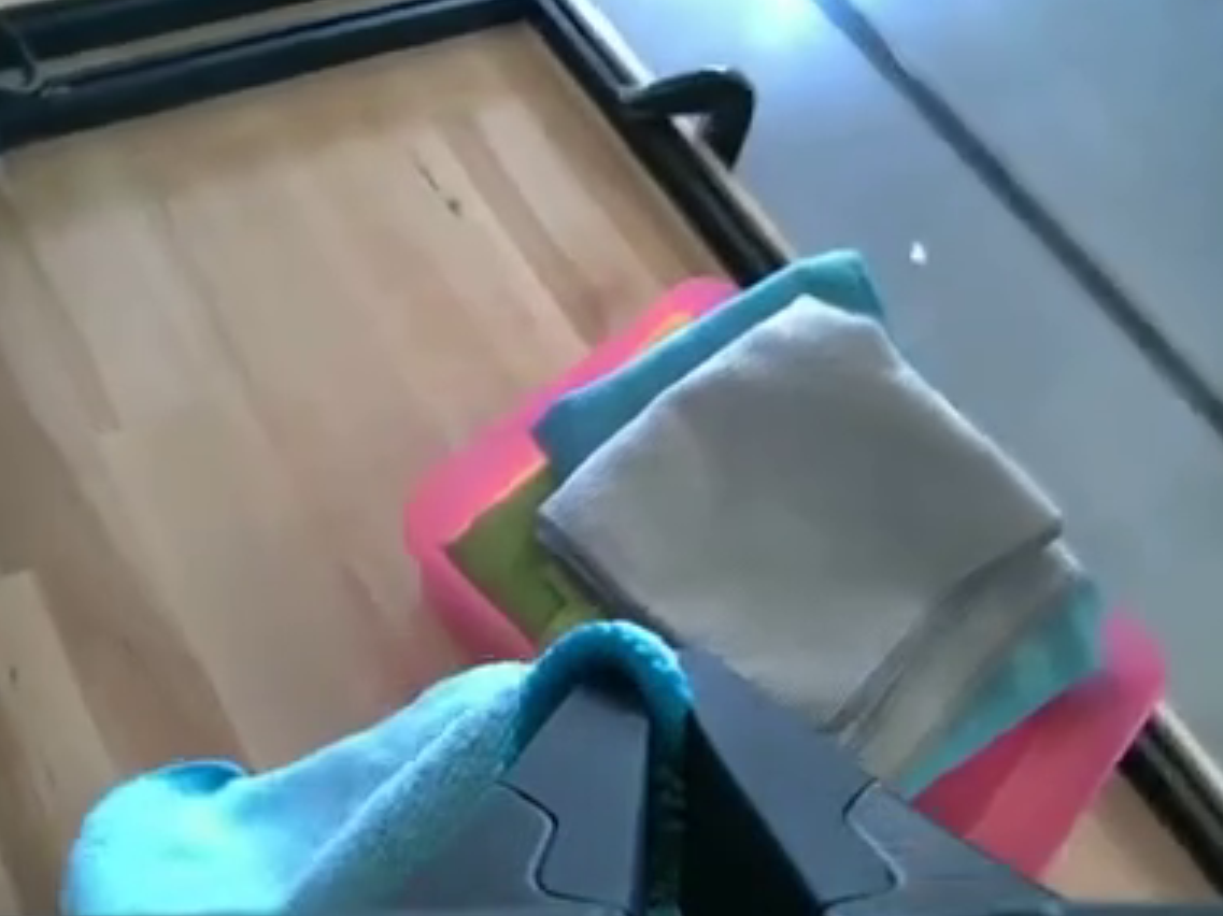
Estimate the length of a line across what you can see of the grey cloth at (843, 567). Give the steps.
Physical size ≈ 15.7 cm
Edges: (666, 390), (968, 691)
Size in pixels = √((968 - 666)² + (691 - 390)²) = 426 px
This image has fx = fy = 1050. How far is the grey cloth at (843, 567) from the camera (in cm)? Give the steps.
Depth = focal length · physical size / size in pixels = 1050 · 15.7 / 426 = 38.7 cm
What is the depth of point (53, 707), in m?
0.393
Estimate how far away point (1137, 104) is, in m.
2.102
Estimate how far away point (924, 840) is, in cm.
6.7
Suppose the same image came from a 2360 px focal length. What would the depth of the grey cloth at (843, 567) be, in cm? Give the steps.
Depth = focal length · physical size / size in pixels = 2360 · 15.7 / 426 = 87.0 cm
